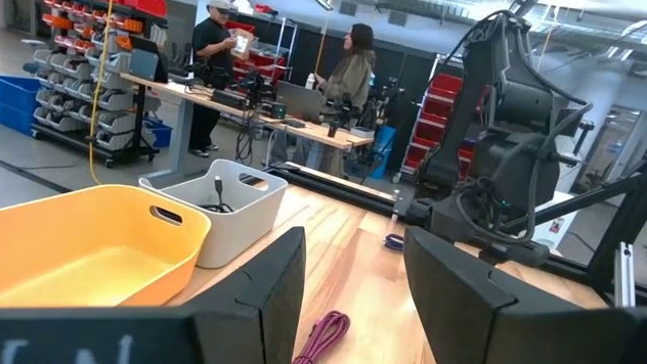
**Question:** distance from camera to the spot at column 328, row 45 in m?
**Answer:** 4.85 metres.

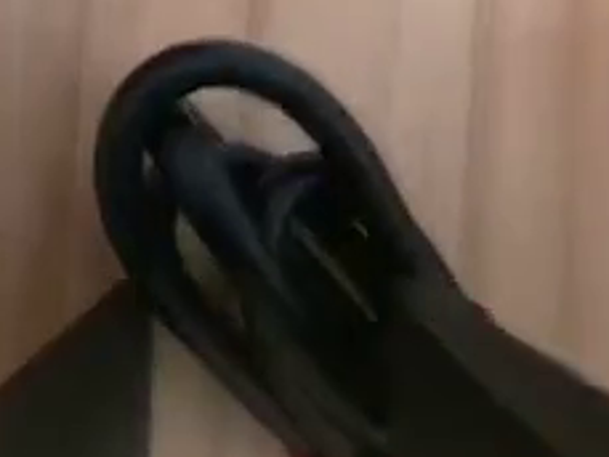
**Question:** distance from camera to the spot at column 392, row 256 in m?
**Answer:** 0.10 metres.

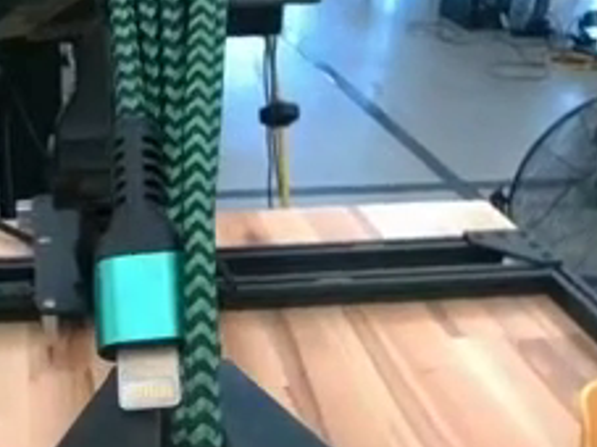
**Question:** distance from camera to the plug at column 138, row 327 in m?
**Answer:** 0.09 metres.

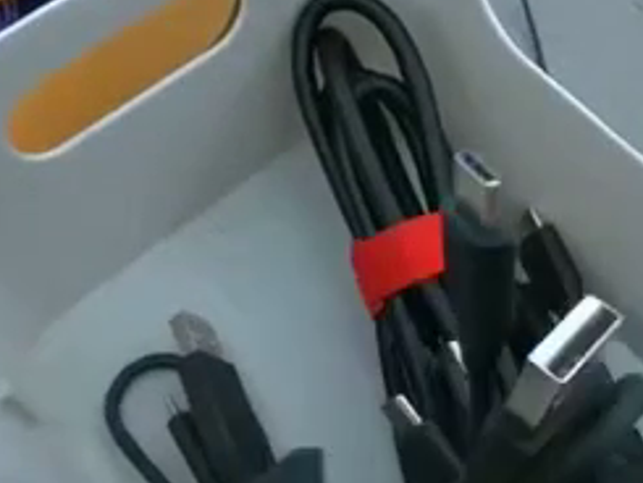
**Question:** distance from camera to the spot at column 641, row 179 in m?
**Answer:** 0.18 metres.

